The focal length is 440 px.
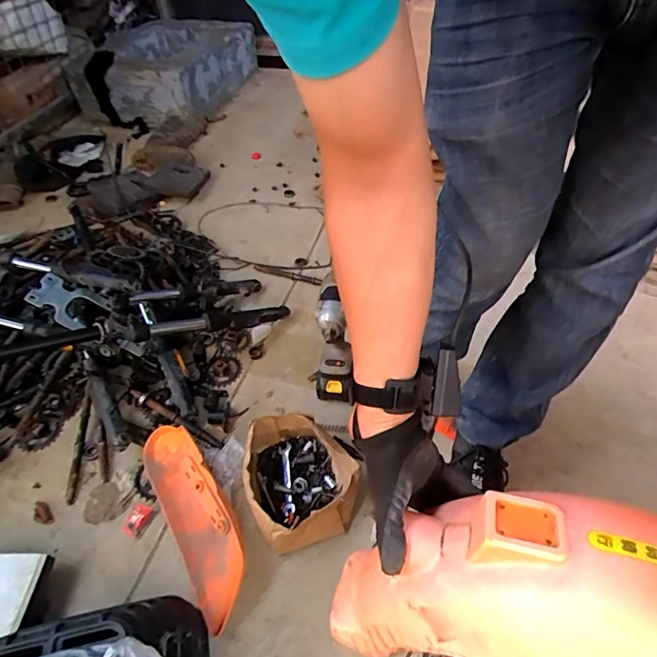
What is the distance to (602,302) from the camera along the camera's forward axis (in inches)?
21.15

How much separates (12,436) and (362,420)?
32.77 inches

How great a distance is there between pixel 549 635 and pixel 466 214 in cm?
38.1

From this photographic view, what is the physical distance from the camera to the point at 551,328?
0.587 meters

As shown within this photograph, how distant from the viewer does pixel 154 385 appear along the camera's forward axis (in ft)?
3.134

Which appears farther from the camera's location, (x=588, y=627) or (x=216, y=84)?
(x=216, y=84)

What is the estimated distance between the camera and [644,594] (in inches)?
12.76

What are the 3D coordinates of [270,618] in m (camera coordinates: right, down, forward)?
(-0.089, 0.442, 0.669)

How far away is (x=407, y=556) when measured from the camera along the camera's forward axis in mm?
401

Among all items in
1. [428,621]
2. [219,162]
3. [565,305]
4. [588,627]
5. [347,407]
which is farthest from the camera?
[219,162]

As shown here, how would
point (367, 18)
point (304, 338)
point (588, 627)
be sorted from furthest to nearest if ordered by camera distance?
point (304, 338)
point (588, 627)
point (367, 18)

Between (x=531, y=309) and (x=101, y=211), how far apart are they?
4.171ft

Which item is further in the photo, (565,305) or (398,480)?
(565,305)

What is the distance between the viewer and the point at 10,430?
2.966 ft

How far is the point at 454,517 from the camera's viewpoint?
16.52 inches

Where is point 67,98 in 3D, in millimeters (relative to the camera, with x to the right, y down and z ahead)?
(-1114, -978, 1872)

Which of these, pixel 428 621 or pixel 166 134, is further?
pixel 166 134

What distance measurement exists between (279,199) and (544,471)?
3.587ft

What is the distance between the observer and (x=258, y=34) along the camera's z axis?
7.469 feet

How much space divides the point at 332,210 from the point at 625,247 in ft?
1.176

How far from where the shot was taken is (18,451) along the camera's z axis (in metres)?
0.878

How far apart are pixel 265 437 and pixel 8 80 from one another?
69.45 inches

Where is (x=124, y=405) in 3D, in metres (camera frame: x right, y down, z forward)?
(-0.433, 0.163, 0.932)
